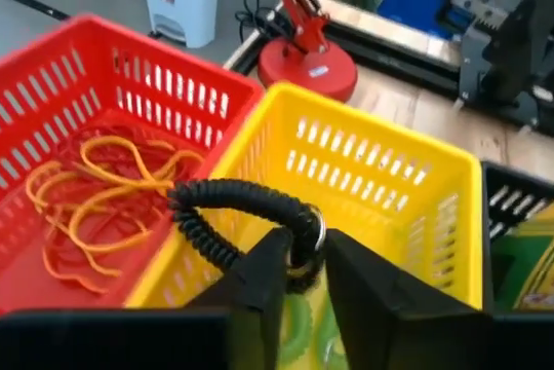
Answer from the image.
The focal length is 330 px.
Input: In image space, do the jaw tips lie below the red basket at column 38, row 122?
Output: Yes.
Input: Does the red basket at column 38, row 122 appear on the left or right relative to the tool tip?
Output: Left.
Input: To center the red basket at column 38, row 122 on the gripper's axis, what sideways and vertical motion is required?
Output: Left: 0.137 m and up: 0.028 m.
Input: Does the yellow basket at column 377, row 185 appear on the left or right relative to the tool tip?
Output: Right.
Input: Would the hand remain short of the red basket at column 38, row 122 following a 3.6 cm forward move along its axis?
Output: Yes.
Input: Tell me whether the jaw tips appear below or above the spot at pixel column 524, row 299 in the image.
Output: Above.
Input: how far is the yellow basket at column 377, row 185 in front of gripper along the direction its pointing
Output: 0.089 m.
